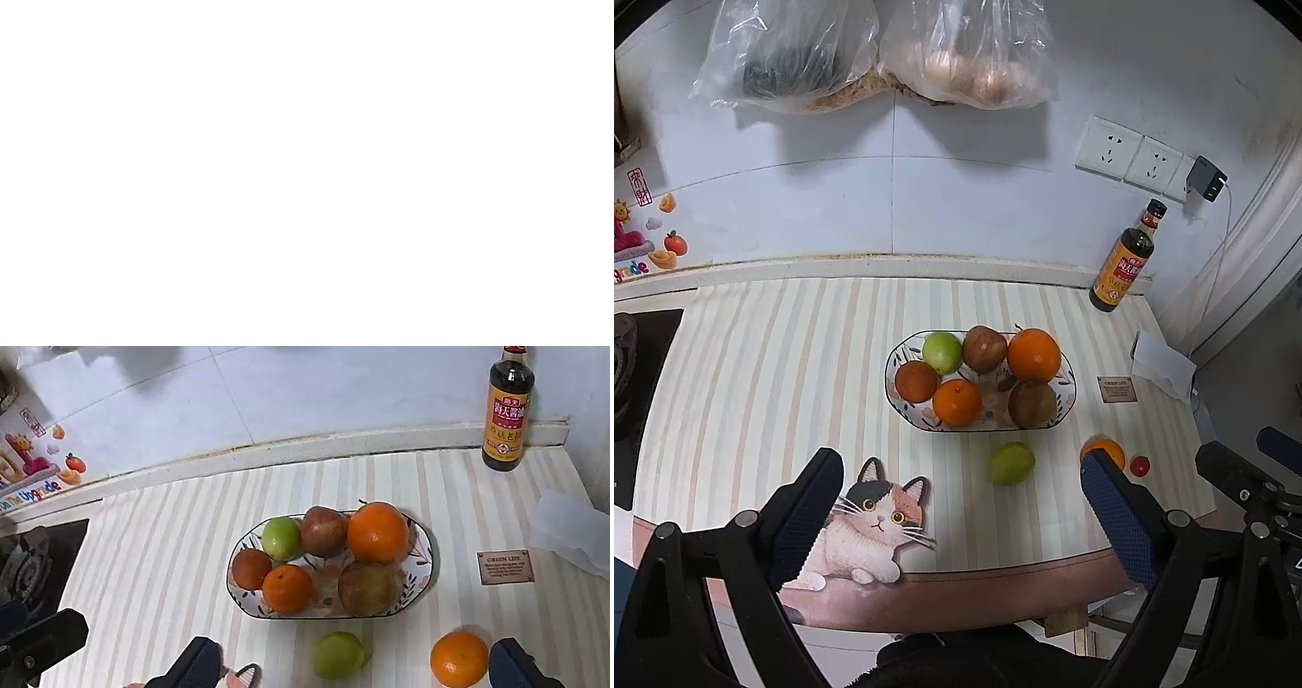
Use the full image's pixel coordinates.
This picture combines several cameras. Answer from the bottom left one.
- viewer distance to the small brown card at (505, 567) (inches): 17
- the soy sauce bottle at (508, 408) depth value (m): 0.41
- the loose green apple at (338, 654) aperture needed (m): 0.06
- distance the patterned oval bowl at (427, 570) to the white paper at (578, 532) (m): 0.22
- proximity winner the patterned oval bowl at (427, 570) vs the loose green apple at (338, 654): loose green apple
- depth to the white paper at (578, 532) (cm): 41
